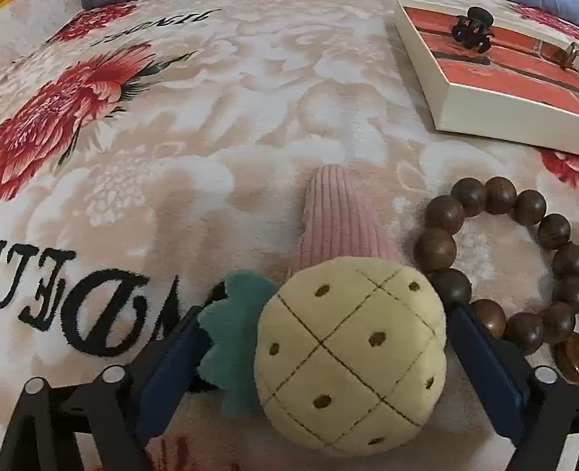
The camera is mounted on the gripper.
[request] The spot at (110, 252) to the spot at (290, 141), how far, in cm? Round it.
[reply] 12
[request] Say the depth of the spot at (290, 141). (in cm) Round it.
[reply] 18
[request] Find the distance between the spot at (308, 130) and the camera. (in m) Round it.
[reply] 0.19
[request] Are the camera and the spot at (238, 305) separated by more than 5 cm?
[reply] Yes.
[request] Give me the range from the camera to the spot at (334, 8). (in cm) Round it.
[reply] 35
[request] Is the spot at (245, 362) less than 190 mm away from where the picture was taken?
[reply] Yes.
